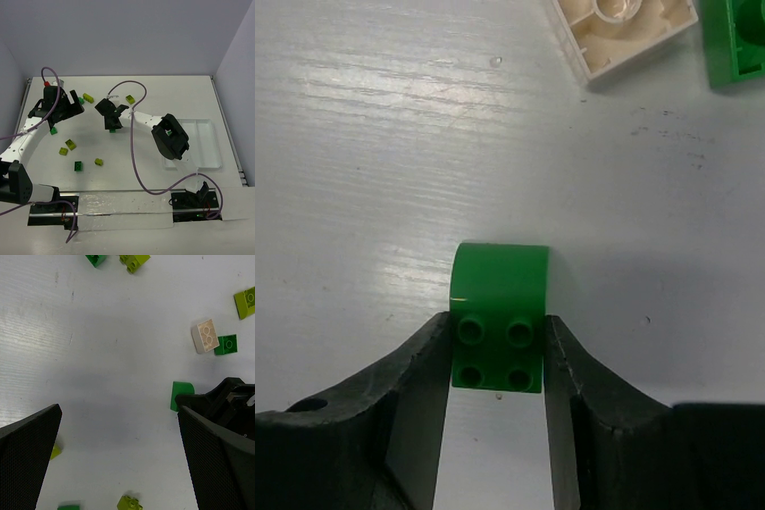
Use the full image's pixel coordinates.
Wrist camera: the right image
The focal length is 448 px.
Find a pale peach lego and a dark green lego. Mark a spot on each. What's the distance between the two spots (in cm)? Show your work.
Pale peach lego: at (624, 34), depth ≈ 12.0 cm
Dark green lego: at (498, 313), depth ≈ 13.5 cm
Offset across the image ≈ 8.4 cm
Depth offset = 13.5 - 12.0 = 1.5 cm
Distance = sqrt(offset across the image^2 + depth offset^2) = sqrt(8.4^2 + 1.5^2) = 8.5 cm
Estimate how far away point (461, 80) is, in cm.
14.0
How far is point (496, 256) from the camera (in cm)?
14.1
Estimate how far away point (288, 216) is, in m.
0.16
